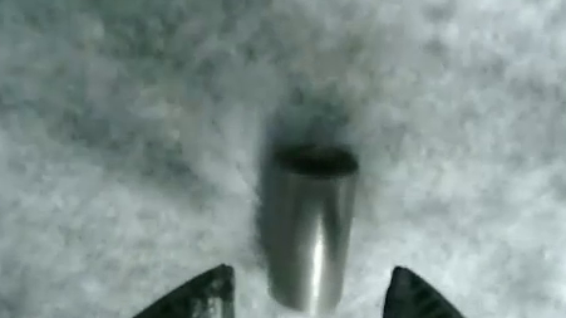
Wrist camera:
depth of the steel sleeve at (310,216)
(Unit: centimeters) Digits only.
12.1
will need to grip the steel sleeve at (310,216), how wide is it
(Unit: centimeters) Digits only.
2.1
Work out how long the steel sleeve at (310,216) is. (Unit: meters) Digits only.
0.038
